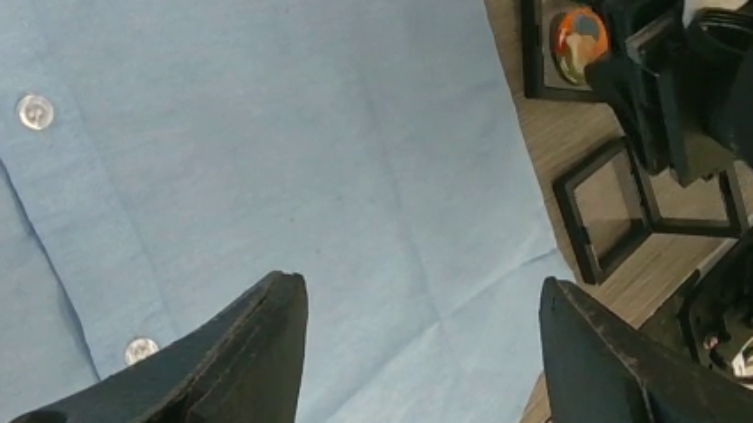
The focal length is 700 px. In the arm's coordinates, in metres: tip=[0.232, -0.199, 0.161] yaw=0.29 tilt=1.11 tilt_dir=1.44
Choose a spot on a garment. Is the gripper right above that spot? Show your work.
Garment: pixel (181, 46)
Where the gripper would land: (173, 274)
Error right in the image ≈ -0.001 m
Error up in the image ≈ 0.086 m
Image right, in the arm's axes = (cos(yaw), sin(yaw)) = (cos(0.29), sin(0.29)) = (0.958, 0.286)
Image up, in the arm's axes = (-sin(yaw), cos(yaw)) = (-0.286, 0.958)
Move = error right × image right + error up × image up = -0.001 × (0.958, 0.286) + 0.086 × (-0.286, 0.958) = (-0.026, 0.082) m
Goal = tip + move = (0.232, -0.199) + (-0.026, 0.082) = (0.206, -0.117) m
Length of the move = √((-0.026)² + 0.082²) = 0.086 m
Lined up (within 0.02 m)? 0.086 ≥ 0.02, so no
